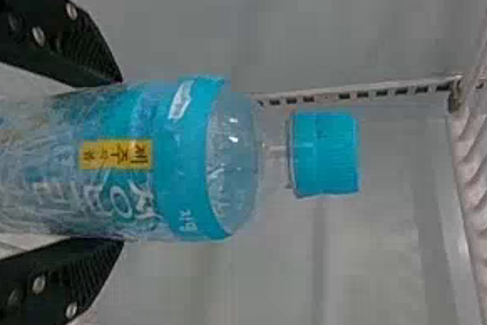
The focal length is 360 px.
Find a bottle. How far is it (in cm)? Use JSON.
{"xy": [138, 161], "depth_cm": 11.6}
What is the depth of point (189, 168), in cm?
11.3
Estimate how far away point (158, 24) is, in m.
0.242
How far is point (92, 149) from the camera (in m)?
0.122
